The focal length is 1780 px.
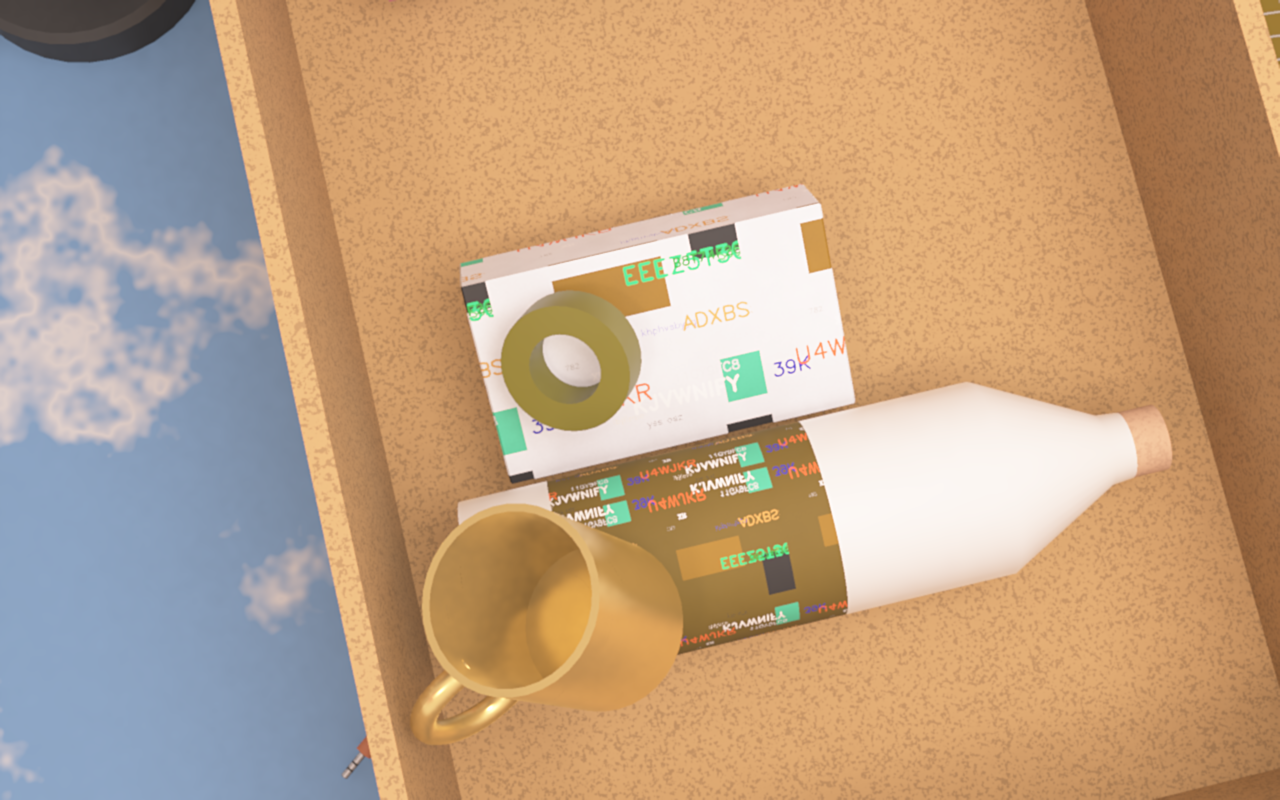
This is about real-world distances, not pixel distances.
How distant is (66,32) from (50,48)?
17 millimetres

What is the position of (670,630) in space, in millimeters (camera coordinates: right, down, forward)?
(12, 91, 703)

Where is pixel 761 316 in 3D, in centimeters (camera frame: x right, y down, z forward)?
(5.4, -3.7, 79.0)

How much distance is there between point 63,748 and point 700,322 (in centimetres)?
35.5

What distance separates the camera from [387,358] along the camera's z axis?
84.5 cm

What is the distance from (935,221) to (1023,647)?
0.677 ft

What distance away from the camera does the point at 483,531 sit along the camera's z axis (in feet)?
2.195

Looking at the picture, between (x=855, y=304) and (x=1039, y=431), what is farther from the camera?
(x=855, y=304)

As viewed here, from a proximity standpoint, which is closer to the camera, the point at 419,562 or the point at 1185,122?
the point at 1185,122

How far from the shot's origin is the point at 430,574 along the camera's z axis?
0.659 m

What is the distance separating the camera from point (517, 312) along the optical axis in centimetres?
77.7

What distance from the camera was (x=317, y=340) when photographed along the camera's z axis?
70.1 cm

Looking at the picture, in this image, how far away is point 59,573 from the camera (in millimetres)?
835

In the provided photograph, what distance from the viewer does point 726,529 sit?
2.449 feet

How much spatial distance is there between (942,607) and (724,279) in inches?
7.43

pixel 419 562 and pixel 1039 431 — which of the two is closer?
pixel 1039 431

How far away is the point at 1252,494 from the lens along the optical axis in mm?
800

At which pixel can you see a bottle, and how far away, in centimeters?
(856, 503), 74.8 centimeters
